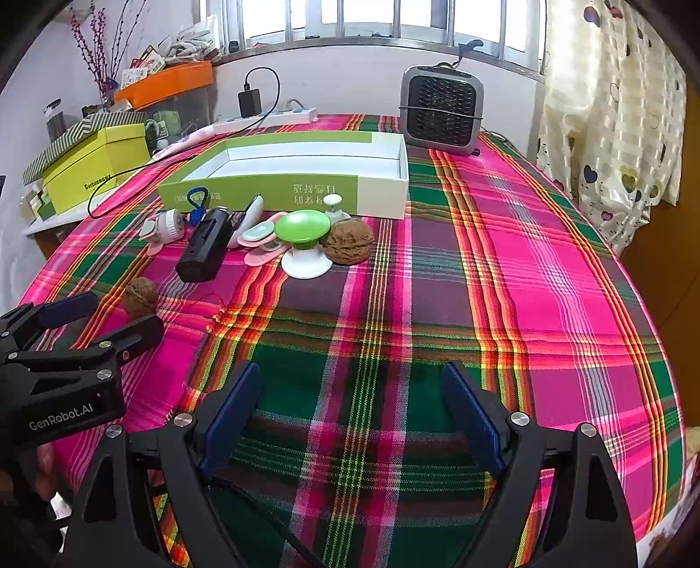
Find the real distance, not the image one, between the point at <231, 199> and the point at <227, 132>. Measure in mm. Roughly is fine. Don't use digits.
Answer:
four hundred thirty-one millimetres
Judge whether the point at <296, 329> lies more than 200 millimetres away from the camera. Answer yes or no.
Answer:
no
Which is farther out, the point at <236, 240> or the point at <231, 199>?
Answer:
the point at <231, 199>
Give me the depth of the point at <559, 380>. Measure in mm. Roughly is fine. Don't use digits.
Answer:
one hundred nine millimetres
